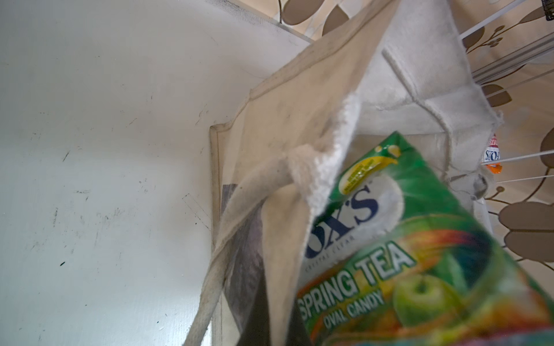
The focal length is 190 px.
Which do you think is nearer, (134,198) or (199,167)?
(134,198)

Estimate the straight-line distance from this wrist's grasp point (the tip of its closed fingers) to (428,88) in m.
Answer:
0.143

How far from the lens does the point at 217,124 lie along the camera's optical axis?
0.336 m

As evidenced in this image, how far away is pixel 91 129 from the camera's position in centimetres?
25.4

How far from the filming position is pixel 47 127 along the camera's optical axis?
0.235 m

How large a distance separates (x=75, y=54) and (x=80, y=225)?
21.5 cm

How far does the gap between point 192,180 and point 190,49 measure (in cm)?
22.1

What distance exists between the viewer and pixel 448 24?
92mm

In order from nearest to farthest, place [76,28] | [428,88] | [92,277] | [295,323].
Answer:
[295,323], [428,88], [92,277], [76,28]

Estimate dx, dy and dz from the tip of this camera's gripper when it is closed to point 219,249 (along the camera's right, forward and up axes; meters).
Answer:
(-0.036, 0.030, 0.004)

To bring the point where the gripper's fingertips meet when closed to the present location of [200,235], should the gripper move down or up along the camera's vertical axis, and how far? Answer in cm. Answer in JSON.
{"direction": "down", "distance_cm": 3.7}

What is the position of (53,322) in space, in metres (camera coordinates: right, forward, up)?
(-0.240, 0.206, -0.150)

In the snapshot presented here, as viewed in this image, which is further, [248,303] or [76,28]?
[76,28]

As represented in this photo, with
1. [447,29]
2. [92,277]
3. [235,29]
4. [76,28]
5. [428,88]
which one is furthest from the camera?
[235,29]

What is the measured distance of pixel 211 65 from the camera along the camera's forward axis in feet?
1.163

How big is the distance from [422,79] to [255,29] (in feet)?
1.347

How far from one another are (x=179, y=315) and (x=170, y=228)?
0.109m

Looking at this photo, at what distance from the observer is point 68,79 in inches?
9.98

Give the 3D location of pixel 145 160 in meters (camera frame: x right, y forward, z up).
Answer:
(-0.188, 0.276, 0.017)

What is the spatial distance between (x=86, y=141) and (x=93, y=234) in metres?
0.112

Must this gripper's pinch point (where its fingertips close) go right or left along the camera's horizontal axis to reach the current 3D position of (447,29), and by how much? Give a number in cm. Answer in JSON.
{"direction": "right", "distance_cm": 8.4}

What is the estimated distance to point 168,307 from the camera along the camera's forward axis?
25.4 cm

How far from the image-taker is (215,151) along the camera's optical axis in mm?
323

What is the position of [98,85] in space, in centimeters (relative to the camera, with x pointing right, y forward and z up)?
(-24.8, 26.8, 11.3)

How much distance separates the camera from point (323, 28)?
1.648ft

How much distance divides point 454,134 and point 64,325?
0.424m
